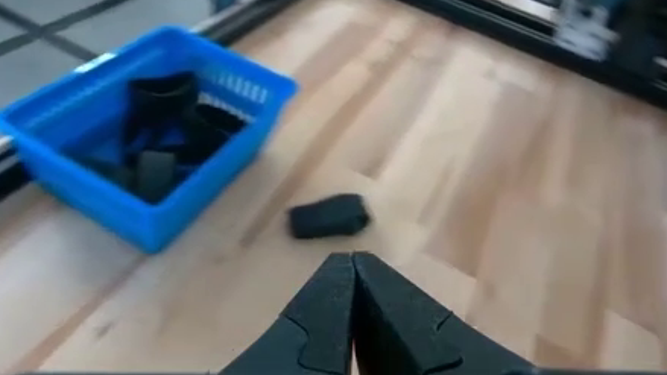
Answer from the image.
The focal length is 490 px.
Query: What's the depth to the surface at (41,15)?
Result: Approx. 1965 mm.
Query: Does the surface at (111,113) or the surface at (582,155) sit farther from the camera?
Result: The surface at (582,155).
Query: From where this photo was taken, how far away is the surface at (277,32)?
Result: Approx. 499 mm.
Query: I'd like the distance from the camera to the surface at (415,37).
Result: Approx. 563 mm.
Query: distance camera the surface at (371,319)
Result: Approx. 83 mm.
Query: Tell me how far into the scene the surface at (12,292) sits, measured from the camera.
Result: Approx. 246 mm.
